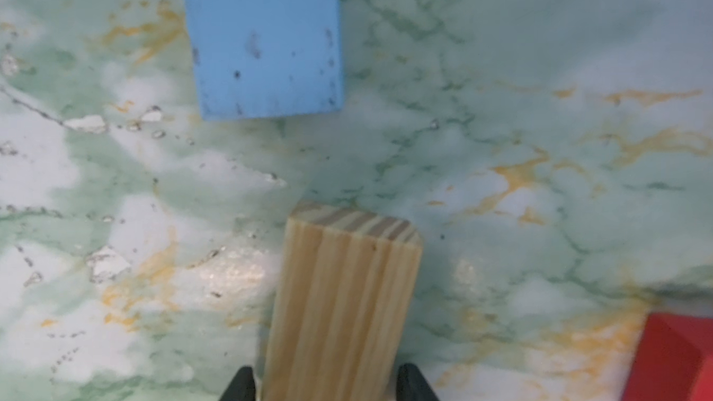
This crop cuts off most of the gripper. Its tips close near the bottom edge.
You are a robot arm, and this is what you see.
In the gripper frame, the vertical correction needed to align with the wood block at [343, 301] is 0.03 m up.
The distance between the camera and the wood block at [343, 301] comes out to 0.08 m.
